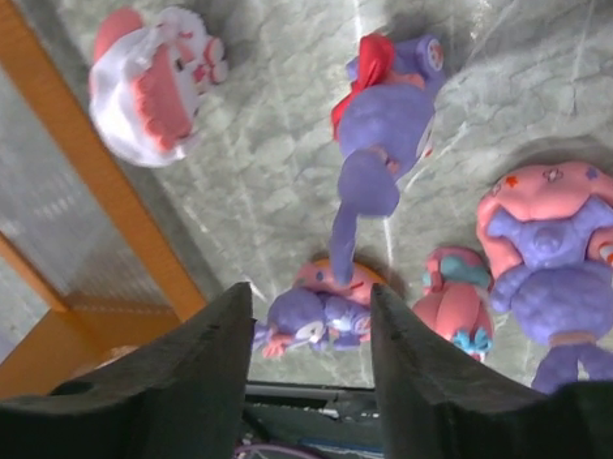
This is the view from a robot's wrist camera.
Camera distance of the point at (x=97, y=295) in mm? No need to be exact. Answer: 439mm.
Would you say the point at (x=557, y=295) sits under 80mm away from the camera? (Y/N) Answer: N.
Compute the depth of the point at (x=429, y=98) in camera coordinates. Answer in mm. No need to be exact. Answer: 159mm.
